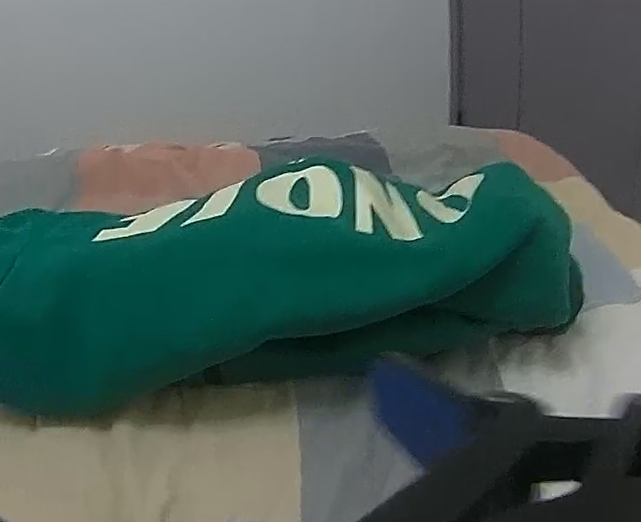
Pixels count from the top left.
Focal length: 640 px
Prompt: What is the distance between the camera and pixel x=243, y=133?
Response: 175 centimetres

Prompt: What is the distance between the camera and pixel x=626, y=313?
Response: 46 centimetres

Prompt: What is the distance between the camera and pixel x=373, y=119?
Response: 179 centimetres

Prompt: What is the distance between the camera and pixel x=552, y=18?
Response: 125 centimetres

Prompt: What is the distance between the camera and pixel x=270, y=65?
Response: 167 centimetres

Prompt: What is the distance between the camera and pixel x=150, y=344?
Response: 37 centimetres

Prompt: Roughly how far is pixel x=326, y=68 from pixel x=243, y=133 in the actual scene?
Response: 29 centimetres

